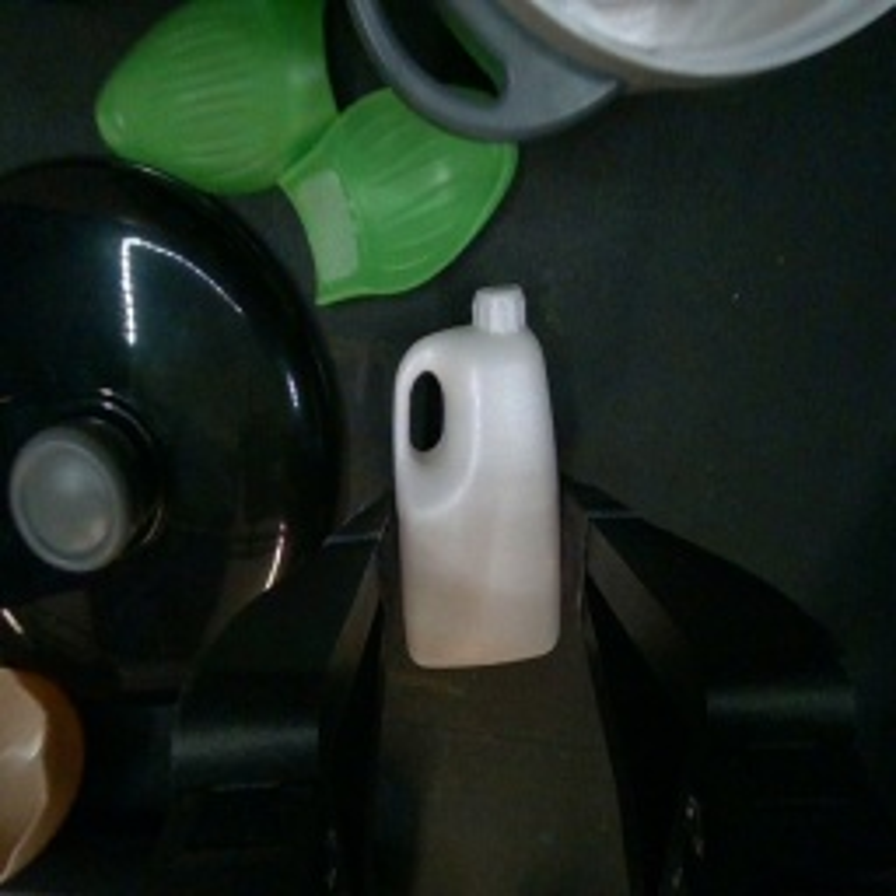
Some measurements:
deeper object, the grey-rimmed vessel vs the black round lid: black round lid
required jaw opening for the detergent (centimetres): 3.9
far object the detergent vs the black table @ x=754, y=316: black table
